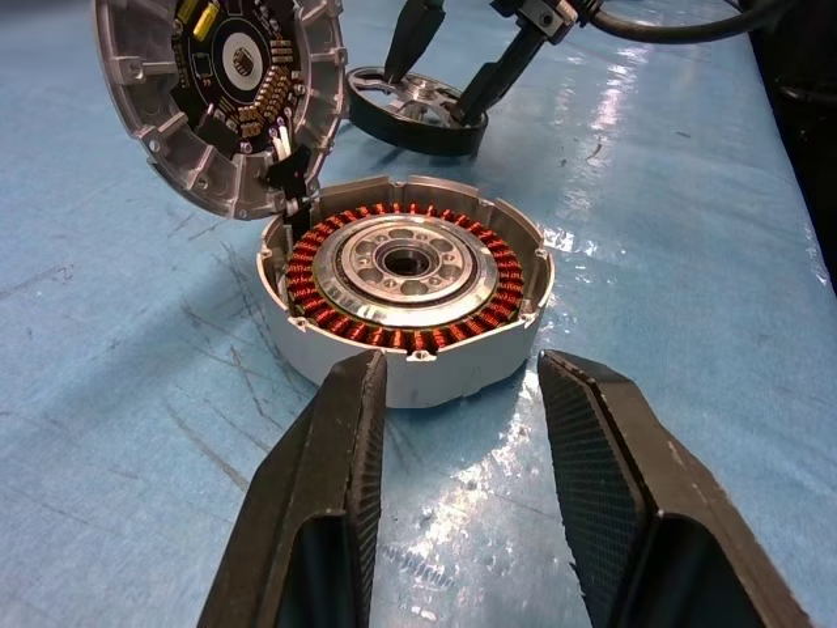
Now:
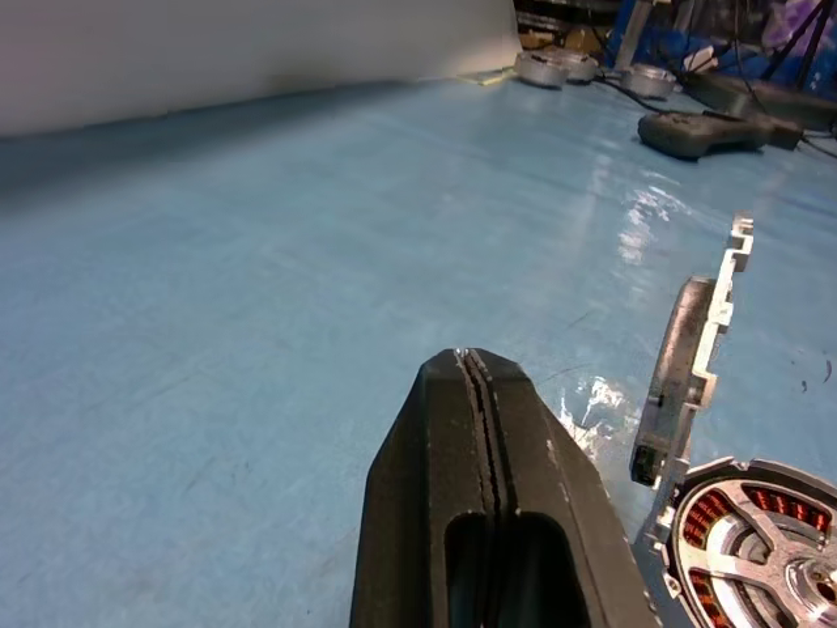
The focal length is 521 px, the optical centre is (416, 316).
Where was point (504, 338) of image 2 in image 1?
hidden
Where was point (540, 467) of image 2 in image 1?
on the gripper
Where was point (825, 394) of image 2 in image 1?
[580, 167]
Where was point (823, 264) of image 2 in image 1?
[648, 78]
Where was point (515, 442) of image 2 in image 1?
on the gripper
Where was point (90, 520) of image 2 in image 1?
out of view
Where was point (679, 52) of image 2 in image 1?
out of view
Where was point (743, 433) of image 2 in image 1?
hidden
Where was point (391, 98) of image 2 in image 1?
out of view
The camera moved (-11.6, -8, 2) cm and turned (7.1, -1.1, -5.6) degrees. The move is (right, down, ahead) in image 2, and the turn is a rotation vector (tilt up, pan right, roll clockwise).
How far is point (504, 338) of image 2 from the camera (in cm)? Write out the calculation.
Match in image 1: hidden, so can't triangulate
Depth by eye ~ 27.4 cm
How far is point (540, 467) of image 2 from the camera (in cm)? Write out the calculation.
Match in image 1: it moves with the camera, so can't triangulate
Depth by eye ~ 6.7 cm
